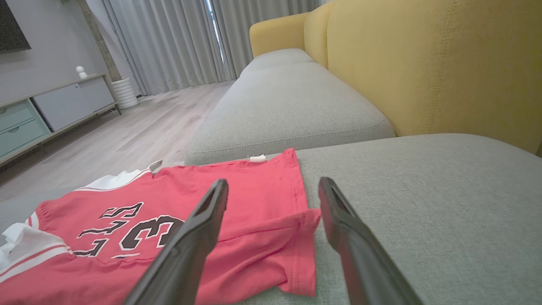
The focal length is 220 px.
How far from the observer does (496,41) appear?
394 millimetres

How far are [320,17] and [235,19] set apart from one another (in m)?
2.12

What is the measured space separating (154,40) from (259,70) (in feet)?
8.99

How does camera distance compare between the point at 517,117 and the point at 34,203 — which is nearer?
the point at 34,203

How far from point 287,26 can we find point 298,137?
7.458 feet

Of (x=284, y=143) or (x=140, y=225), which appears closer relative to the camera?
(x=140, y=225)

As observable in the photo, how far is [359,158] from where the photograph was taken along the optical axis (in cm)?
34.7

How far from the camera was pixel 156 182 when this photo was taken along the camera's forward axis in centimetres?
35.3

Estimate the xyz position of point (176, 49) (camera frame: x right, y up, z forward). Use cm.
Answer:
(-139.1, 152.4, 337.9)

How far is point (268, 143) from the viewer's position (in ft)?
1.84

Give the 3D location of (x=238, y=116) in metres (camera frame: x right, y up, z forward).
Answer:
(-0.097, 0.106, 0.668)

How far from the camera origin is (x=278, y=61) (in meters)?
1.70

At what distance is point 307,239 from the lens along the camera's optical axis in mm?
197

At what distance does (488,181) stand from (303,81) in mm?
754

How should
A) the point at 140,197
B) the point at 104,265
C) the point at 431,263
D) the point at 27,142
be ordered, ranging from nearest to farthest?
the point at 431,263 < the point at 104,265 < the point at 140,197 < the point at 27,142

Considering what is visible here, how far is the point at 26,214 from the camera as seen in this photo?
0.36m

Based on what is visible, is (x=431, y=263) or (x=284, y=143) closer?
(x=431, y=263)

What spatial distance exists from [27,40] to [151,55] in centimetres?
151.1

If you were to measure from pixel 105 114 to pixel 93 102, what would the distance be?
62.0cm

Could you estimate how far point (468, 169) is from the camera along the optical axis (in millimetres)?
283

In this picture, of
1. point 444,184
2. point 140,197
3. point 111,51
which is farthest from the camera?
point 111,51

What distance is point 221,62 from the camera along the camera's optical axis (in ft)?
11.34

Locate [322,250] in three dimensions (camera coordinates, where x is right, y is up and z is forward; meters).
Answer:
(0.048, -0.091, 0.202)
